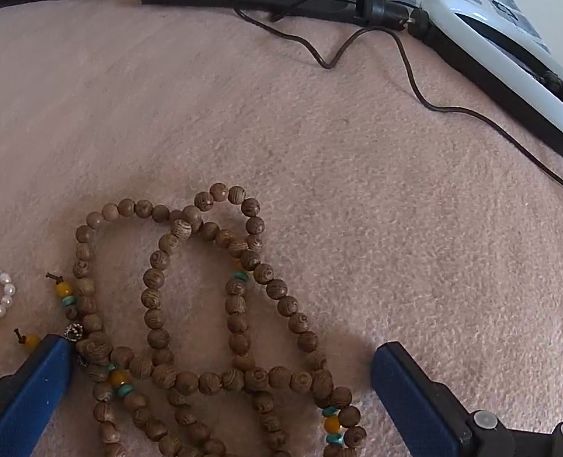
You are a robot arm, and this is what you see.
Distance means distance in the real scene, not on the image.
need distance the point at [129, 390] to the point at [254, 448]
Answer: Roughly 1.6 inches.
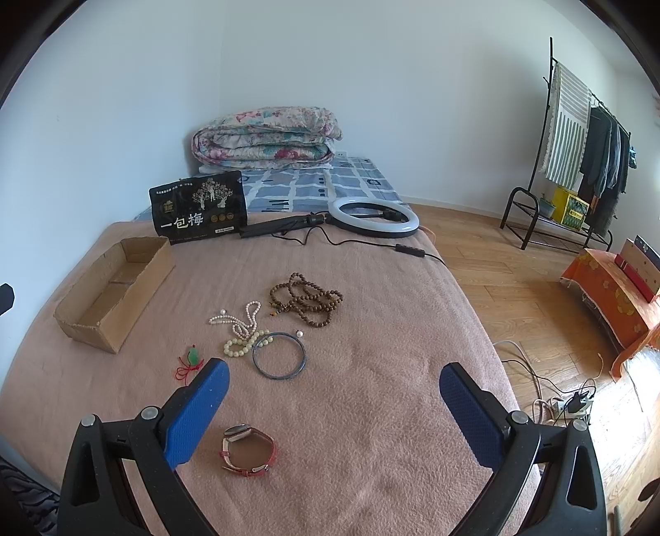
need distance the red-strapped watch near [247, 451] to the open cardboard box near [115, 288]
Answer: Roughly 16.9 inches.
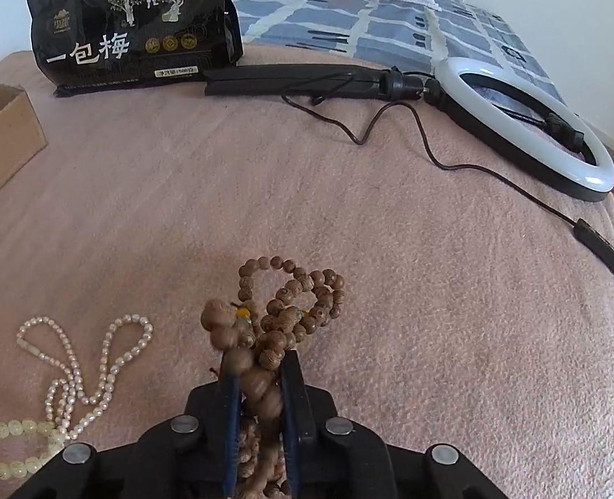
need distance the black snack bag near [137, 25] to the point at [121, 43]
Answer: Roughly 1.1 inches.
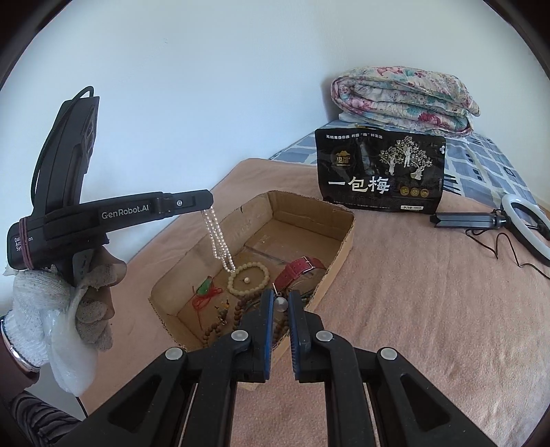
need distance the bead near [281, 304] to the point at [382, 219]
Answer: Roughly 11.6 inches.
